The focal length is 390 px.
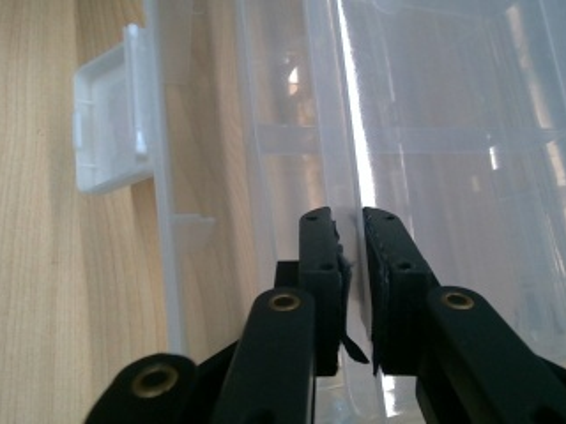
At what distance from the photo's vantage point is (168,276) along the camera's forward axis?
0.15 m

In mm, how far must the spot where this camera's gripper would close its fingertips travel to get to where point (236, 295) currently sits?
162

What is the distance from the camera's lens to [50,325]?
0.750 ft

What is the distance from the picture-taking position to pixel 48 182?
24.6cm

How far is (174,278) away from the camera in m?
0.15

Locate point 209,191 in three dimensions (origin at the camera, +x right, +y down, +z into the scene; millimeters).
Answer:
(-50, -14, 270)

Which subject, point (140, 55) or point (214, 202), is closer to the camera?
point (140, 55)

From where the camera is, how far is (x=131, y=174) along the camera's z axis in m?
0.18

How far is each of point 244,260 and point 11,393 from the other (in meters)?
0.14

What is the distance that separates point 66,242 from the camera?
0.24 m

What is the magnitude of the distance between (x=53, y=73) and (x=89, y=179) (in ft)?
0.38

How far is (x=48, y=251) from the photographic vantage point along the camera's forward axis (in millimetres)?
237

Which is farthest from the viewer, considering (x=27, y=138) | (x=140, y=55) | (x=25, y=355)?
(x=27, y=138)

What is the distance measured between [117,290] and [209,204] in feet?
0.26

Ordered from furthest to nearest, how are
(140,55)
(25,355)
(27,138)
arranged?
1. (27,138)
2. (25,355)
3. (140,55)

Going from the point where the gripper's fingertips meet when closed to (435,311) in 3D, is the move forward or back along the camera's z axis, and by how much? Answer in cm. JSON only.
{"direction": "back", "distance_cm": 4.4}

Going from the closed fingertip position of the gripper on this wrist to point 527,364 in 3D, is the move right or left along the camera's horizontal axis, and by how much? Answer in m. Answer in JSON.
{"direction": "right", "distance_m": 0.018}

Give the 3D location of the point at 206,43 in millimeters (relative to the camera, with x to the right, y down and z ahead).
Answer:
(-57, -128, 296)

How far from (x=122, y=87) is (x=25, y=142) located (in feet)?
0.32

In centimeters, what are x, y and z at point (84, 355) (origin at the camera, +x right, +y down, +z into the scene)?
(-11.3, 8.3, 22.9)

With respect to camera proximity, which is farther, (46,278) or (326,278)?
(46,278)

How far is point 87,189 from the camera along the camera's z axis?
0.19 metres

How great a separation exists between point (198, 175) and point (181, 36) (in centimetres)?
10.9

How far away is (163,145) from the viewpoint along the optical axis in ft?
0.56

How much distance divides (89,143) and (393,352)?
18.2 centimetres

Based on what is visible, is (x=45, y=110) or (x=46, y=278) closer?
(x=46, y=278)

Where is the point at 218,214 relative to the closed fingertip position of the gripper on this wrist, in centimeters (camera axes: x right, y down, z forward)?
(-6.1, -0.5, 15.6)
